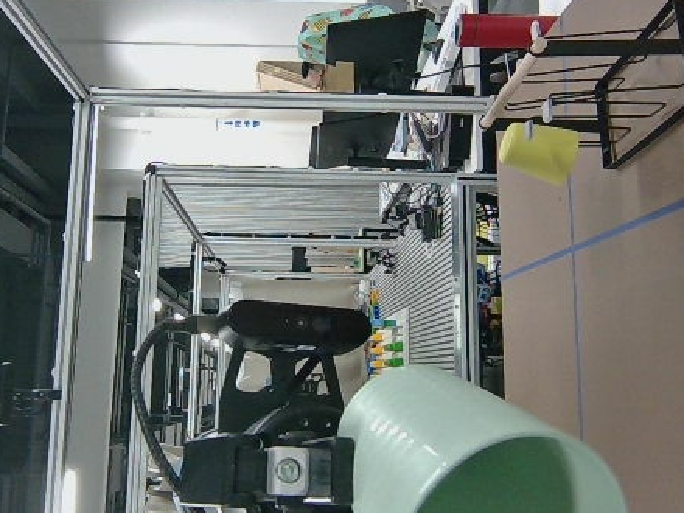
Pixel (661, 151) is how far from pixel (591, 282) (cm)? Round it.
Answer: approx. 26 centimeters
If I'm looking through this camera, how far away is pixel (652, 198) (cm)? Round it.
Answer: approx. 92 centimeters
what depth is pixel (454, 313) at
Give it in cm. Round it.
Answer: approx. 221 centimeters
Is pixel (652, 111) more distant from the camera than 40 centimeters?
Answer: yes
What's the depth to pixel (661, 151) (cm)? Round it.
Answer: approx. 90 centimeters
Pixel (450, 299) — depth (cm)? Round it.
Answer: approx. 225 centimeters
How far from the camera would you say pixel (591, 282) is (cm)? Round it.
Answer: approx. 110 centimeters
